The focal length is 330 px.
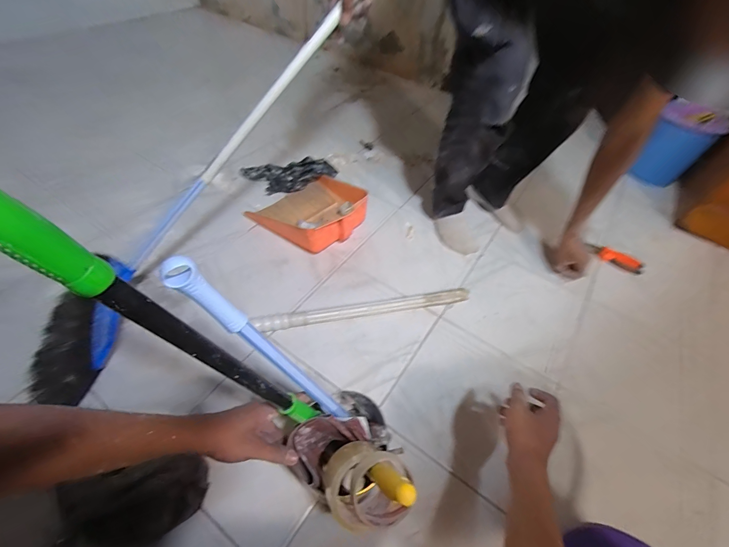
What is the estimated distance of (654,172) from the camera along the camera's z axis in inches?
52.31

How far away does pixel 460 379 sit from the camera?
2.481 ft

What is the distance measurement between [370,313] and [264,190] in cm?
58.3

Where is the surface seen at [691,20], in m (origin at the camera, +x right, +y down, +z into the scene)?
(0.565, -0.436, 0.578)

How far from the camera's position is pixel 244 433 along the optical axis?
1.499 feet

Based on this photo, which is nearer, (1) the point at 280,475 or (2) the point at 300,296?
(1) the point at 280,475

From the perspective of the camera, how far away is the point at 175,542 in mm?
548

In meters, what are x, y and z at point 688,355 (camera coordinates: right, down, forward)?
(0.841, 0.214, 0.868)

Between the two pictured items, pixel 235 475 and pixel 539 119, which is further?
pixel 539 119

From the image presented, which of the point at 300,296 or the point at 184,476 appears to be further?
the point at 300,296

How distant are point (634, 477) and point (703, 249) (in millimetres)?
852

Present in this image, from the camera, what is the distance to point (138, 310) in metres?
0.259

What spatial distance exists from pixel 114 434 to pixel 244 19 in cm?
259.7

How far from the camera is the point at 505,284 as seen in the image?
951 mm

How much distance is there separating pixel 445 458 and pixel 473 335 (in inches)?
11.69

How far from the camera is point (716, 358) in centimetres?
86.1

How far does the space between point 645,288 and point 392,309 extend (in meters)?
0.756

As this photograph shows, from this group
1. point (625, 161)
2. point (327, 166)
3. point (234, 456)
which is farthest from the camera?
point (327, 166)

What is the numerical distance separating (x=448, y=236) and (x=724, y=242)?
914 millimetres

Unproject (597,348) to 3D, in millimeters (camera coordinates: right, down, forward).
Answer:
(593, 190, 850)

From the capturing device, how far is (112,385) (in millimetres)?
709

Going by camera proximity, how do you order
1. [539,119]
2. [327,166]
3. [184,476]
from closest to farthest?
[184,476] → [539,119] → [327,166]

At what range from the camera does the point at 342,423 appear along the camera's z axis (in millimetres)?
489
